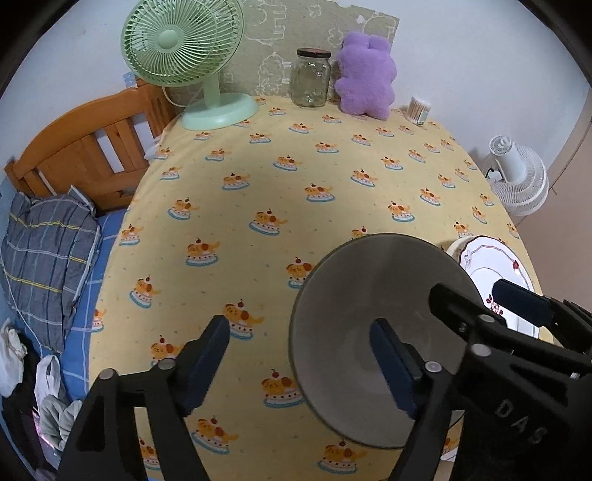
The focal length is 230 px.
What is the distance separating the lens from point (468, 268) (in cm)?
20.6

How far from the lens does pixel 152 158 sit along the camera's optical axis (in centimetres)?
46.7

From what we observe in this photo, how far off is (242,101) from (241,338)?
1.550 ft

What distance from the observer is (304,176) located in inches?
12.34

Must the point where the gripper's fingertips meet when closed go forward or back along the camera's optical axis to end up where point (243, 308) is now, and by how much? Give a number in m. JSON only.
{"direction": "forward", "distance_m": 0.086}

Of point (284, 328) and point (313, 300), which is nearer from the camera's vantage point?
point (313, 300)

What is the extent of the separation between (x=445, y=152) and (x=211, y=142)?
506 mm

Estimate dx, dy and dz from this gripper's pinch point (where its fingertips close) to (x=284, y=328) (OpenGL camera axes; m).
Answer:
(-0.013, -0.032, -0.079)

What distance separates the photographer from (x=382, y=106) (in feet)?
1.340

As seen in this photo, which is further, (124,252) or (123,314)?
(124,252)

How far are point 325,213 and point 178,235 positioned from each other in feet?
0.611

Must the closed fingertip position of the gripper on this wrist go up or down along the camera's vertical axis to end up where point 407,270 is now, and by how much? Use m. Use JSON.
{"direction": "up", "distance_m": 0.027}

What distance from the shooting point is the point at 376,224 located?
28.0 cm

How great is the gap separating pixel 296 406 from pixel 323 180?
0.933 feet

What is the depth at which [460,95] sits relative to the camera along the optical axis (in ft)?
1.425

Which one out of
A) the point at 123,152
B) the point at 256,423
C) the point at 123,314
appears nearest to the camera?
the point at 256,423

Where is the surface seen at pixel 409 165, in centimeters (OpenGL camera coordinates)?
(20.4, 17.0, -35.7)

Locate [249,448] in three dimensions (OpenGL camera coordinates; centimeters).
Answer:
(-4.4, -17.1, -14.8)

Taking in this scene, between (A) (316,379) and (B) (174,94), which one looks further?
(B) (174,94)

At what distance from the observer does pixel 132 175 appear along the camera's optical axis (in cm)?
59.0

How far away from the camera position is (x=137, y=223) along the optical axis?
252mm

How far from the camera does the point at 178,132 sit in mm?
371

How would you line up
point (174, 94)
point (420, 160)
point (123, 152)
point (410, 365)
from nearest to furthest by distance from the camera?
point (410, 365) < point (420, 160) < point (174, 94) < point (123, 152)

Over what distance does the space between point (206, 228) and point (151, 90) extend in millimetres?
475

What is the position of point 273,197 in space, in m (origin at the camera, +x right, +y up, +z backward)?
(-0.033, 0.080, -0.289)

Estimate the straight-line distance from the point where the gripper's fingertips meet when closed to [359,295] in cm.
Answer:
4.1
